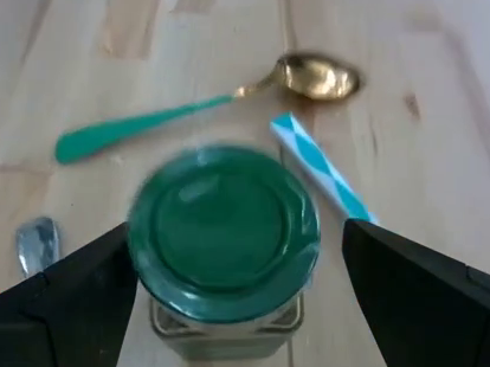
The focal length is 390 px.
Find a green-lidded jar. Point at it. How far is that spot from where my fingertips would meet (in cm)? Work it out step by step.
Where the fingertips would meet: pixel (252, 243), depth ≈ 10.9 cm
Green-lidded jar: pixel (223, 239), depth ≈ 8.7 cm
Ahead = object depth - fingertip depth = 8.7 - 10.9 = -2.2 cm
Right of the fingertips ≈ -0.9 cm
Down from the fingertips ≈ -0.4 cm
Distance = sqrt(ahead^2 + right^2 + down^2) = sqrt((-2.2)^2 + (-0.9)^2 + (-0.4)^2) = 2.4 cm
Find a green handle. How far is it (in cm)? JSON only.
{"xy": [89, 139], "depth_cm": 22.4}
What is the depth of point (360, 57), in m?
0.26
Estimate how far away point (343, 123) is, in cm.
23.4
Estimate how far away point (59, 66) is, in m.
0.27
